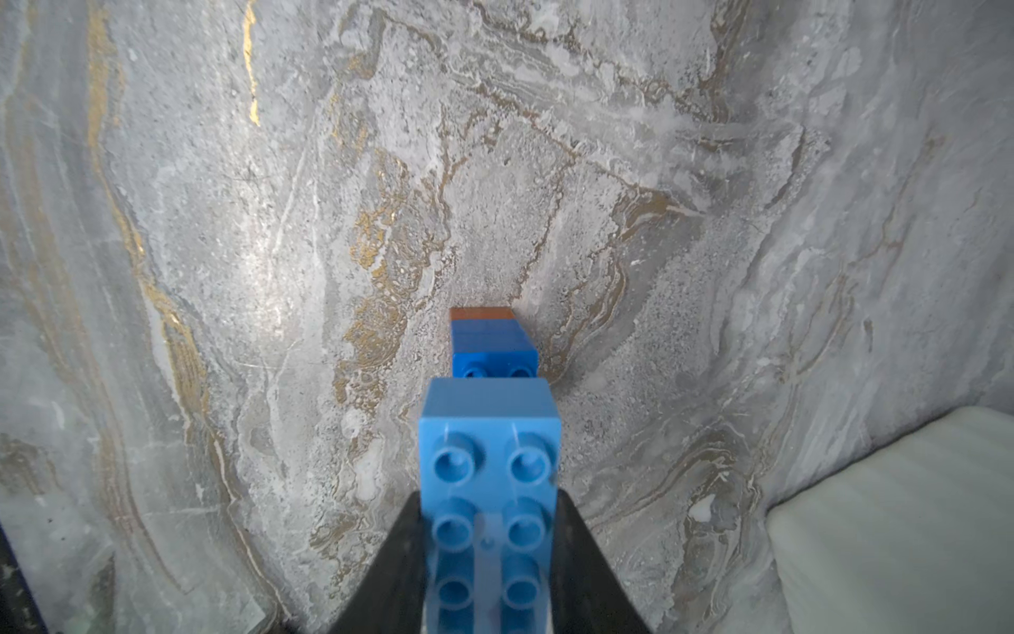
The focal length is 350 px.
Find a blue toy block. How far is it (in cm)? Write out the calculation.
Location: (491, 421)
Edges: (421, 505), (555, 505)
Span in the image = 555 - 421 = 134 px
Real span ≈ 3.1 cm
Distance = focal length * real span / span in the image = 350 * 3.1 / 134 = 8.1 cm
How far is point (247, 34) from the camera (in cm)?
14.0
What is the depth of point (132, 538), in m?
0.190
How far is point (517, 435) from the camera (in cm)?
7.9
